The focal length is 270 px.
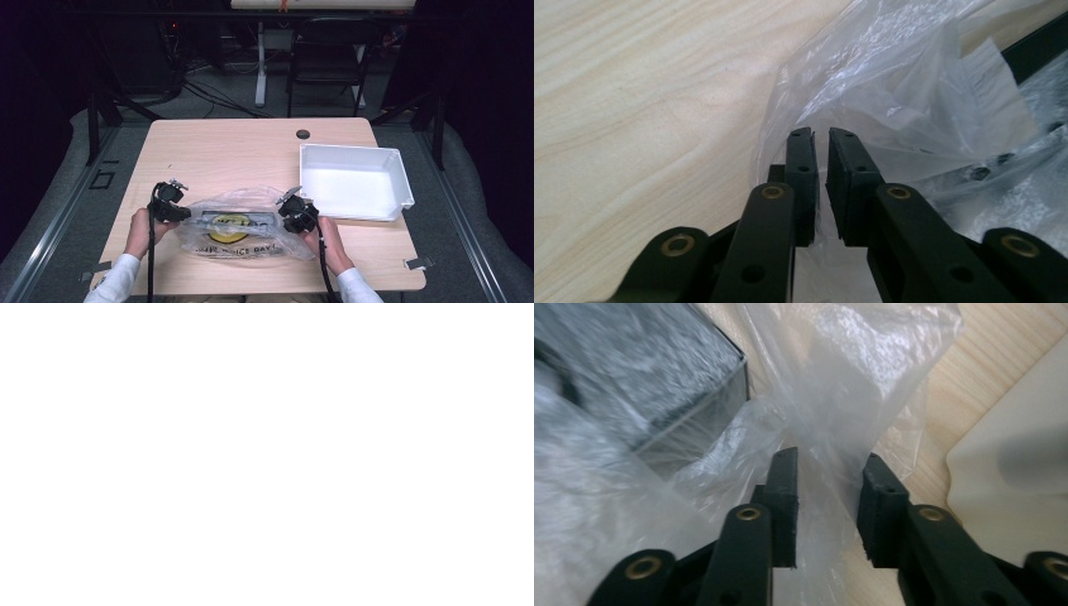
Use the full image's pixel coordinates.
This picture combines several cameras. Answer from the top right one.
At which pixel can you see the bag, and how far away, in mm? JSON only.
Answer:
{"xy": [887, 81], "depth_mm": 138}

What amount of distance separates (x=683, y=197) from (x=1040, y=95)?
0.189m

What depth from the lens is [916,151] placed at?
133mm

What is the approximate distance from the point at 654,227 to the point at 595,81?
0.252ft

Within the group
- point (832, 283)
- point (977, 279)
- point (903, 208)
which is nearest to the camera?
point (977, 279)

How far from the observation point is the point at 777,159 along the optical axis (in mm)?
125

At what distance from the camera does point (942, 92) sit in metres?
0.137

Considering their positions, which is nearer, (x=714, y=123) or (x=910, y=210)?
(x=910, y=210)

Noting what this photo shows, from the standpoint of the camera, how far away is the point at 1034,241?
0.061 meters

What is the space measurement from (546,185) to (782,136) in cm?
11.3

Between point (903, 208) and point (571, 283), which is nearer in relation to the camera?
point (903, 208)

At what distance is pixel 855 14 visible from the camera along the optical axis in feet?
0.446

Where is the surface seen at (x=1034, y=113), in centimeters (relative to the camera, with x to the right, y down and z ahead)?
(12.2, -2.0, 14.1)

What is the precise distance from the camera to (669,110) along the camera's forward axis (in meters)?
0.133

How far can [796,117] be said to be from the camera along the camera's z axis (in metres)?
0.130

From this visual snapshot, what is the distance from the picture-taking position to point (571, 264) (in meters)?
0.124

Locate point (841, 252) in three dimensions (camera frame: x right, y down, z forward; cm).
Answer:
(1.8, 4.4, 12.1)

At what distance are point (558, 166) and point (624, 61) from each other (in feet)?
0.191
